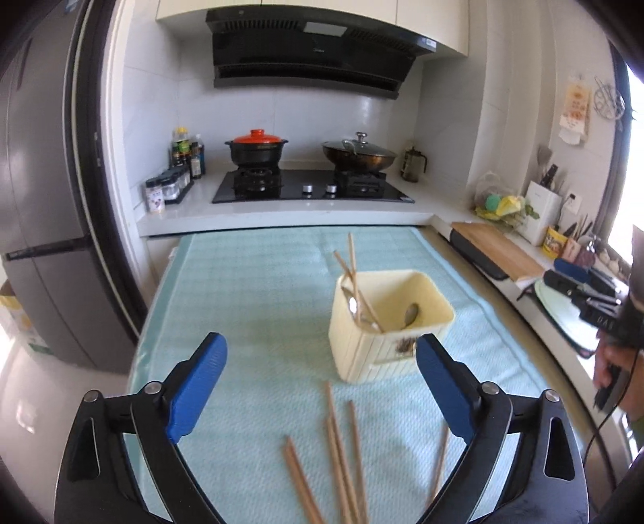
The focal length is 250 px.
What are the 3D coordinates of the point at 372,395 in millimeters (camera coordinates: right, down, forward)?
(81, 199, 343)

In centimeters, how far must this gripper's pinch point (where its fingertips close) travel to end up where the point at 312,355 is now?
29.6

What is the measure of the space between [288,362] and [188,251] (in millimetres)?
434

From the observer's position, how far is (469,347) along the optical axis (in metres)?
0.426

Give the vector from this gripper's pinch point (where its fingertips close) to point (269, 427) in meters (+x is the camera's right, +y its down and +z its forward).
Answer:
(-0.071, 0.188, 0.158)

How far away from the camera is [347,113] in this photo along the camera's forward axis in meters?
1.097

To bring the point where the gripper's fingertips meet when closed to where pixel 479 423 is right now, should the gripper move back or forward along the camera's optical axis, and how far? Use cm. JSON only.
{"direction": "back", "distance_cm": 7.6}

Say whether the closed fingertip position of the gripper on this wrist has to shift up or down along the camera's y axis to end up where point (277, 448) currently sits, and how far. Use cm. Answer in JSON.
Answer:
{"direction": "down", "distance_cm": 20.7}

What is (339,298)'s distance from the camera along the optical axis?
359mm

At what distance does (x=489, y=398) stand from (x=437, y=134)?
4.310ft

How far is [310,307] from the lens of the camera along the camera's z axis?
49.8 cm

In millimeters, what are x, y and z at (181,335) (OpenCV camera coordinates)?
(-255, 127, 396)

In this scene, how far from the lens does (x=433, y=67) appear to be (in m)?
0.894

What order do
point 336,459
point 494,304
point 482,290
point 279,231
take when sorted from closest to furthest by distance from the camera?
point 336,459 → point 494,304 → point 482,290 → point 279,231

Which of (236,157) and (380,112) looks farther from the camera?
(380,112)

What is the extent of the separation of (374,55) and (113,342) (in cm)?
172.0

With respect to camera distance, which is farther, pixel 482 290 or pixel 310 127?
pixel 310 127

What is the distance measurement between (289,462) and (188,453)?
0.457 ft

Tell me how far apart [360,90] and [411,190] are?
0.553 m

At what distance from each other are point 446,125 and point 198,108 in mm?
1197

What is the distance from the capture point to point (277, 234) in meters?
0.721

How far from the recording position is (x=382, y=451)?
0.268 m

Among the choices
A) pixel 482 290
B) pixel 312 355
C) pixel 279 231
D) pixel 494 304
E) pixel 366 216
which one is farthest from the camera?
pixel 366 216

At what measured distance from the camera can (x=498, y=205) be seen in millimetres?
797

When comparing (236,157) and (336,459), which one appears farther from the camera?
(236,157)

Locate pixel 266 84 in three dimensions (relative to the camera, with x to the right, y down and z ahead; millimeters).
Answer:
(-238, -812, 875)

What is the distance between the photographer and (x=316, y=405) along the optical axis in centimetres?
32.6
